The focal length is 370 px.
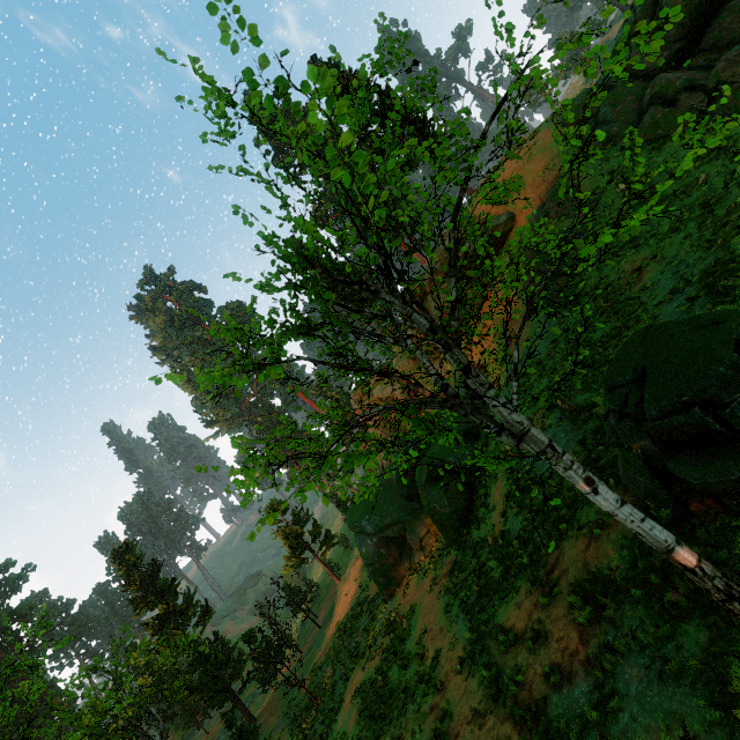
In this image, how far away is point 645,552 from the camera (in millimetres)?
7430

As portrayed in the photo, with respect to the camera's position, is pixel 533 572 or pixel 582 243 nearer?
pixel 582 243

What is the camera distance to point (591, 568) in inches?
337

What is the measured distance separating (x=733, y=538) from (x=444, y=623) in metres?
11.4

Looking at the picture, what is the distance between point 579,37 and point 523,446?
5.35 metres

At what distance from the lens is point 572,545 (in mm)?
9500

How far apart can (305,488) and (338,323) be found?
233cm

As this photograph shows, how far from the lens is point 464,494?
717 inches

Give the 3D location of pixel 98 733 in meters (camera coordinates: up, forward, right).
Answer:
(-26.51, 26.97, -19.76)

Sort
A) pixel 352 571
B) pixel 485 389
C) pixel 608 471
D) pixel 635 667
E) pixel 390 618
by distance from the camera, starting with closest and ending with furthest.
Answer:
pixel 485 389 → pixel 635 667 → pixel 608 471 → pixel 390 618 → pixel 352 571

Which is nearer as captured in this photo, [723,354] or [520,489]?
[723,354]

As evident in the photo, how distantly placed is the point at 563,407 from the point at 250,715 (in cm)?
4124

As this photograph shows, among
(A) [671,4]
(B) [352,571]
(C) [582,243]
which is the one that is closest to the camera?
(C) [582,243]

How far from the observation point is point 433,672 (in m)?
12.9

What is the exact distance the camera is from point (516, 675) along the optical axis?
9.04 m

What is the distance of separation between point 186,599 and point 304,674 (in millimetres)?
18254

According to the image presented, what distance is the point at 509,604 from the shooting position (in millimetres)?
11164

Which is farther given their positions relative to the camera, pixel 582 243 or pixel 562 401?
pixel 562 401

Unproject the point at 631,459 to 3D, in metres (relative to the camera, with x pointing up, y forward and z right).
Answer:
(-1.79, 7.39, 5.23)

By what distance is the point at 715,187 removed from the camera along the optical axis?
12.5m

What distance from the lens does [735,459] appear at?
19.2 ft

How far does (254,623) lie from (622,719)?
80.1 m

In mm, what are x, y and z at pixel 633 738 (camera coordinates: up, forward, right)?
(-5964, 5992, 4260)
